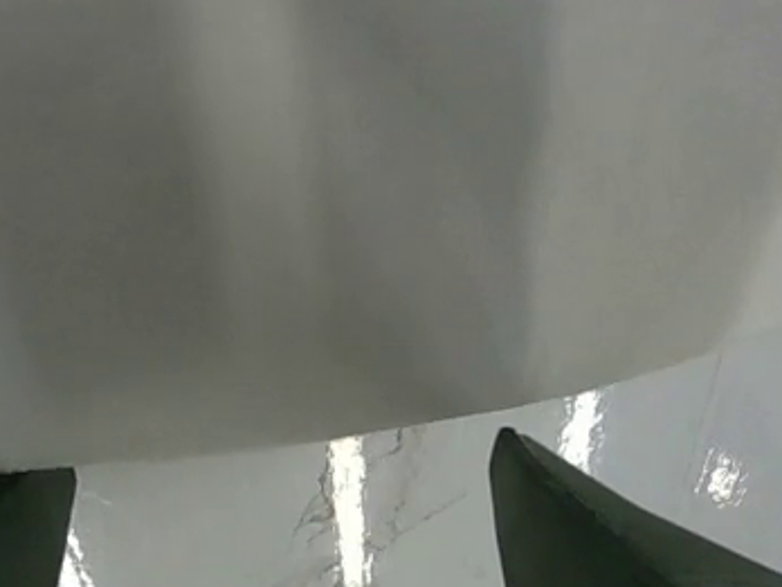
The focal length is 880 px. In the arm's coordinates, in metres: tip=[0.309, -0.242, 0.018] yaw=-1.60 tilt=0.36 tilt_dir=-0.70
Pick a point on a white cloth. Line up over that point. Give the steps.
White cloth: at (273, 97)
Where the gripper would land: (262, 424)
Offset right in the picture ≈ 0.002 m
Offset up in the picture ≈ 0.060 m
Picture right, in the arm's axes = (cos(yaw), sin(yaw)) = (cos(-1.60), sin(-1.60)) = (-0.029, -1.000)
Picture up, in the arm's axes = (-sin(yaw), cos(yaw)) = (1.000, -0.029)
Move = offset right · picture right + offset up · picture up = 0.002 · (-0.029, -1.000) + 0.060 · (1.000, -0.029) = (0.060, -0.004) m
Goal = tip + move = (0.309, -0.242) + (0.060, -0.004) = (0.369, -0.246) m
Distance to move = √(0.060² + (-0.004)²) = 0.060 m
Lined up to begin with (within 0.02 m)? 0.060 ≥ 0.02, so no
